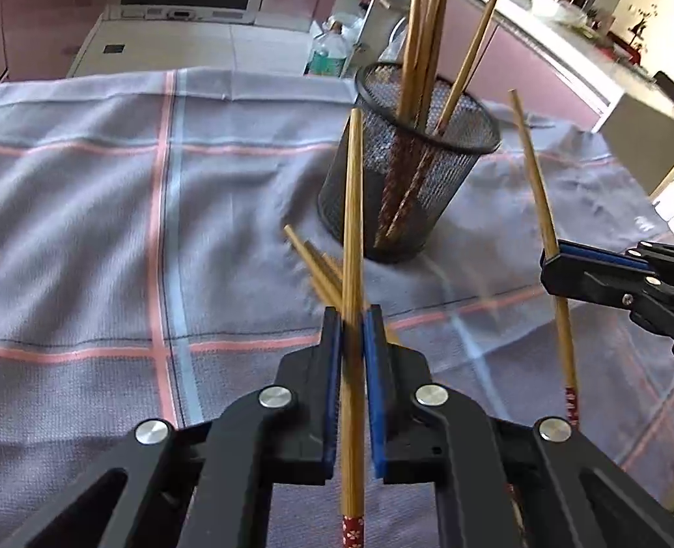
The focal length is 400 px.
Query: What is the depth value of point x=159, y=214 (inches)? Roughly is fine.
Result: approximately 9 in
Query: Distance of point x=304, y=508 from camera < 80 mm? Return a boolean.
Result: false
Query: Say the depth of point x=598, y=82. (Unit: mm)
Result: approximately 622 mm
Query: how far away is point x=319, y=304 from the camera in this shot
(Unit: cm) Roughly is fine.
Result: approximately 22 cm
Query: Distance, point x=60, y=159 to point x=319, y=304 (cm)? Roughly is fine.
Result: approximately 20 cm
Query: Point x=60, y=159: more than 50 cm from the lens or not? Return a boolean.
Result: false
